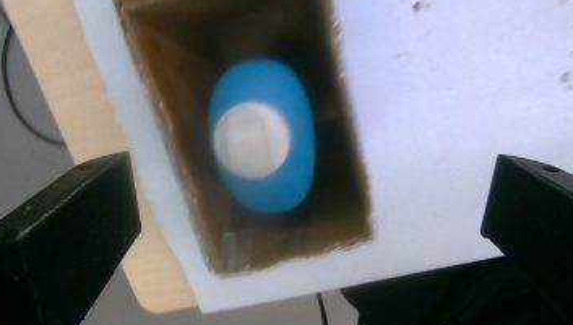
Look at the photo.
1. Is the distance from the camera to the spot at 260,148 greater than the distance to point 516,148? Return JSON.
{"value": false}
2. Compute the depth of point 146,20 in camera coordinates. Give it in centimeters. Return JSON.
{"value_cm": 18.1}
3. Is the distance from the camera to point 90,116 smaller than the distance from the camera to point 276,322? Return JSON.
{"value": true}
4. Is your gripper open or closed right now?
It's open.
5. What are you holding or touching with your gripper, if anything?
Nothing.
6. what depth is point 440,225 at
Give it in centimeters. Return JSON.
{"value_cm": 35.8}
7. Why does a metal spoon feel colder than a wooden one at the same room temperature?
Metal conducts heat away from your hand faster than wood does.
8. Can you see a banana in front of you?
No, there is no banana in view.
